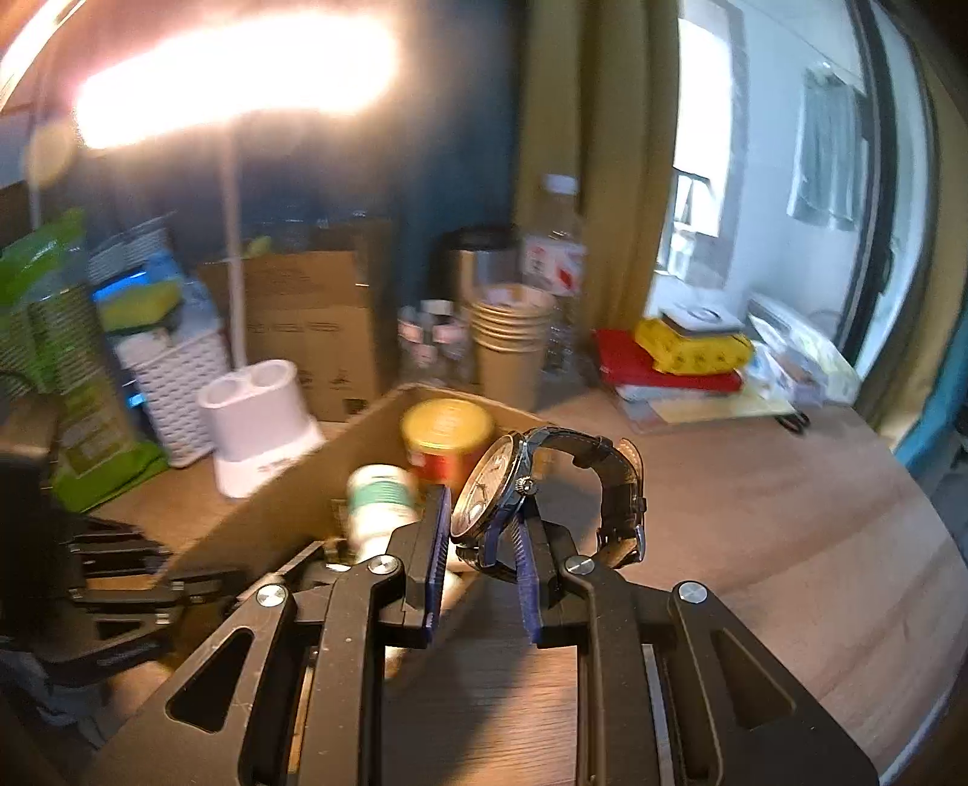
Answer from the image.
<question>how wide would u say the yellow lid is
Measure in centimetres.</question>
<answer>Around 6.1 cm.</answer>
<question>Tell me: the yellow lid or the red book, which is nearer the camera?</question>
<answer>The yellow lid.</answer>
